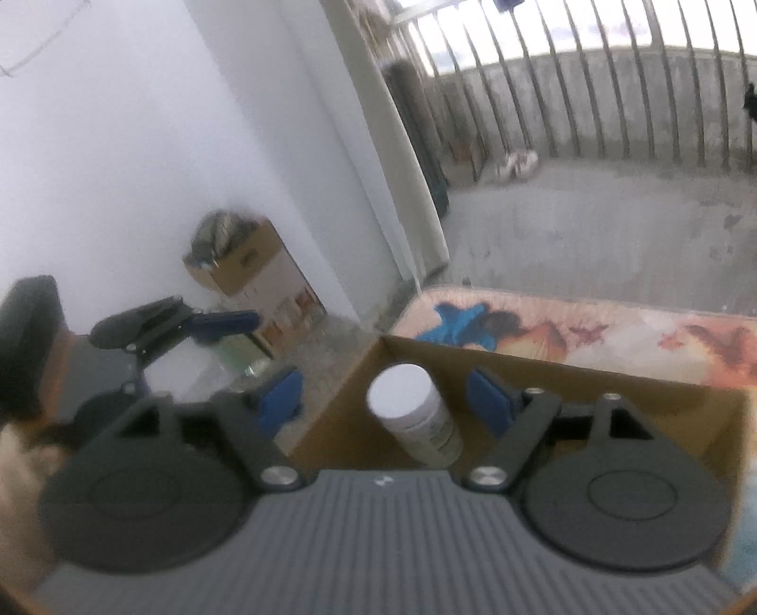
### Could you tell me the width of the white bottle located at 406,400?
4.7 centimeters

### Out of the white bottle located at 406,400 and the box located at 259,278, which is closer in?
the white bottle

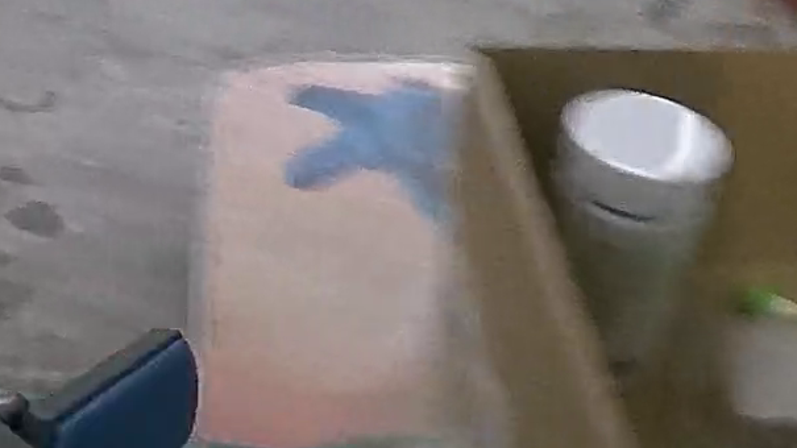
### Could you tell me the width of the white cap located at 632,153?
5.5 centimeters

